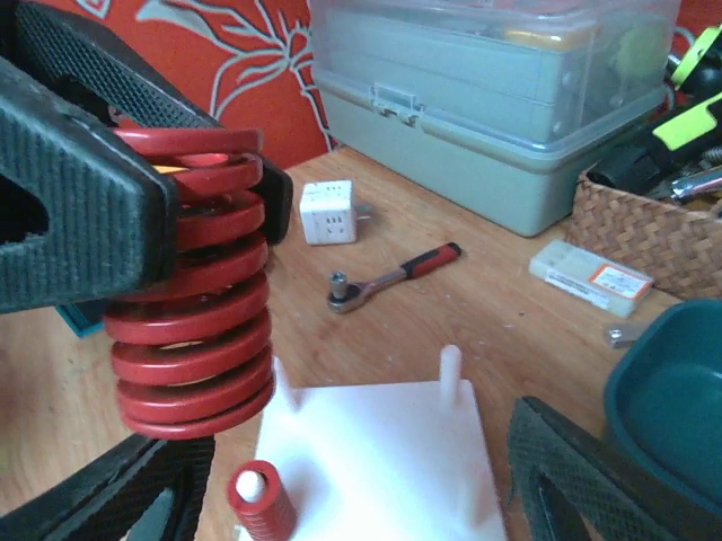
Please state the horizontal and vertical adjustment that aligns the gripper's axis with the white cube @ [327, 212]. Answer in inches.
You'd move 1.6 in left and 3.5 in down.

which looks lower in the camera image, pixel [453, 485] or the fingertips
Pixel [453, 485] is lower in the camera image.

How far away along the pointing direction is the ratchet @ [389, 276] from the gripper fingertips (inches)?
Something like 12.7 in.

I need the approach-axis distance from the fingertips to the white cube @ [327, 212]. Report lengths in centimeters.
Something like 38.5 cm.

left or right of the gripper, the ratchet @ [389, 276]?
For the ratchet @ [389, 276], it's right.

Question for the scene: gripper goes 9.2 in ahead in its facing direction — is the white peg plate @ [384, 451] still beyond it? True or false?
false

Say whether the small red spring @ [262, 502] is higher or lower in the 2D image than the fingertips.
In the 2D image, the small red spring @ [262, 502] appears lower than the fingertips.

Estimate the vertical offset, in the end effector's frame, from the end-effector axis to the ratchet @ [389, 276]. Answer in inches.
The gripper should go 5.3 in down.

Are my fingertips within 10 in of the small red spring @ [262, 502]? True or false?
true

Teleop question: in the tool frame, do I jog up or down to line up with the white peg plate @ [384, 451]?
Go down.

